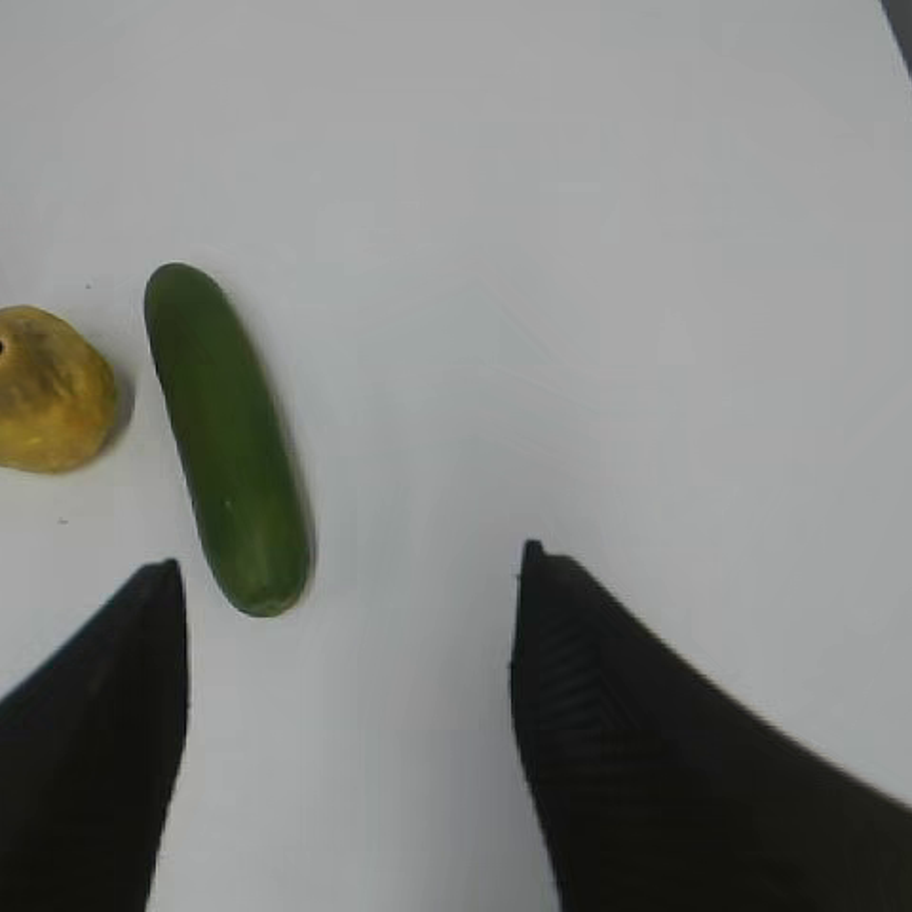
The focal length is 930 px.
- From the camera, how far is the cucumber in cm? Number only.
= 35.1
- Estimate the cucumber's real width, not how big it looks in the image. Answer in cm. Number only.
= 4.2
